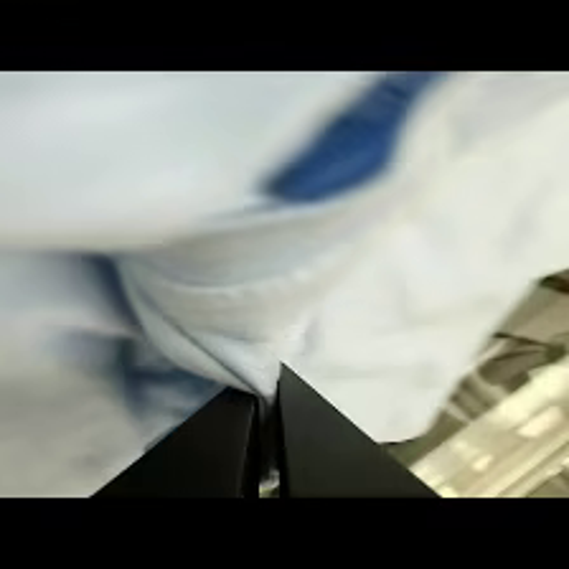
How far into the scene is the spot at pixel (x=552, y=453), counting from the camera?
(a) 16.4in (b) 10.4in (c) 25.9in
a
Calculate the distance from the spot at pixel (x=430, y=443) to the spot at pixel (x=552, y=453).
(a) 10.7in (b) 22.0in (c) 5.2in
c
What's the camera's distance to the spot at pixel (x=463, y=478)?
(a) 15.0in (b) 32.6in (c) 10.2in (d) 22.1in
a
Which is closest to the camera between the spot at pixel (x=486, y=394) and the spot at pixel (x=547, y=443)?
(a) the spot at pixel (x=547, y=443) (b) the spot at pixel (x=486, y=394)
b
